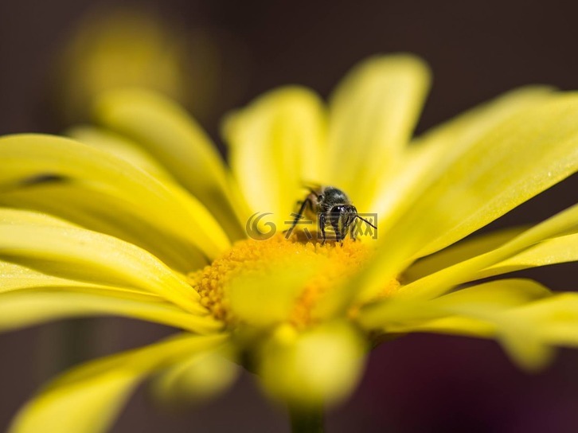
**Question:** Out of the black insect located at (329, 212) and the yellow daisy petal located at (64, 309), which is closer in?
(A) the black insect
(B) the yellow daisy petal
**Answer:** B

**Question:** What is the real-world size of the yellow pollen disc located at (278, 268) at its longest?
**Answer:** 1.5 cm.

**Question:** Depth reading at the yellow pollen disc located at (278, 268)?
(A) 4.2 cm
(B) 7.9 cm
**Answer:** B

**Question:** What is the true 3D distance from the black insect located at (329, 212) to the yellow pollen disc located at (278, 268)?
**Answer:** 1.2 cm.

